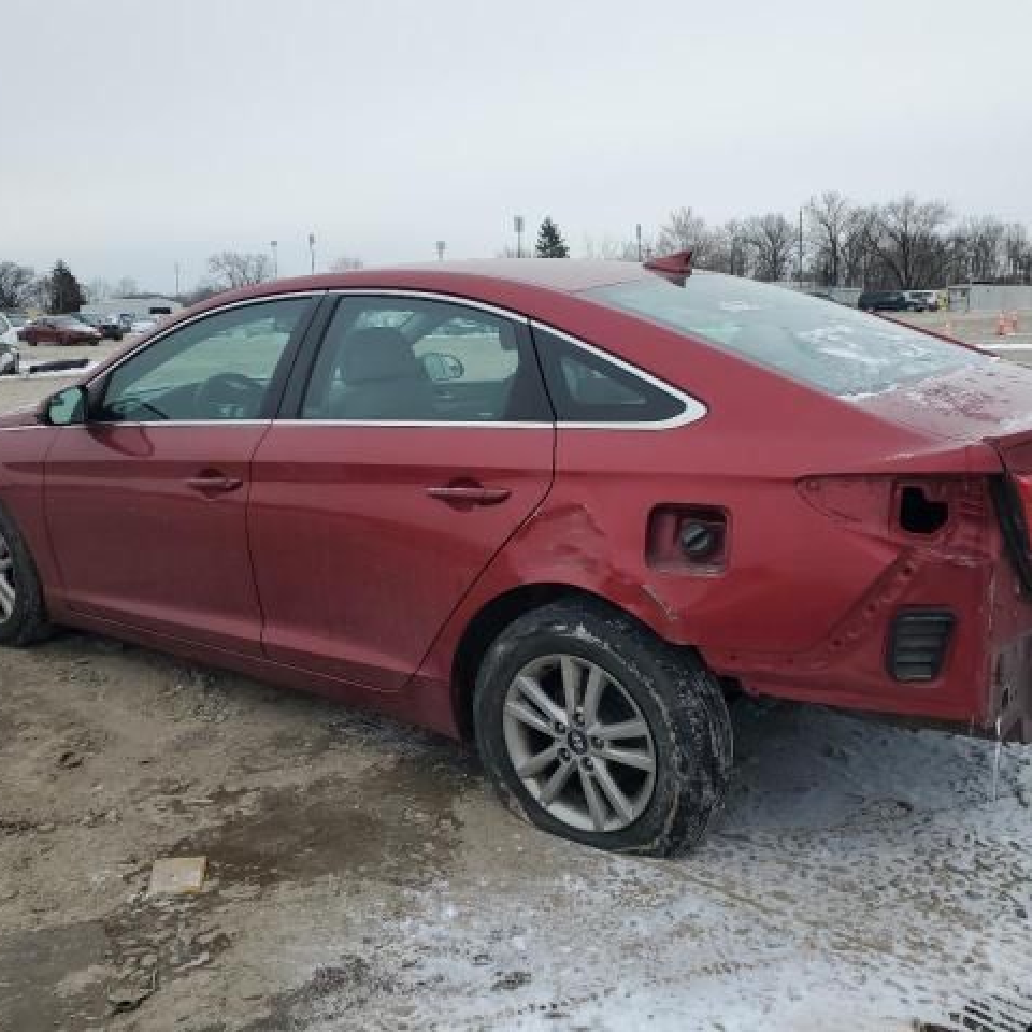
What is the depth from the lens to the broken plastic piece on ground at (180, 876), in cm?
310.0
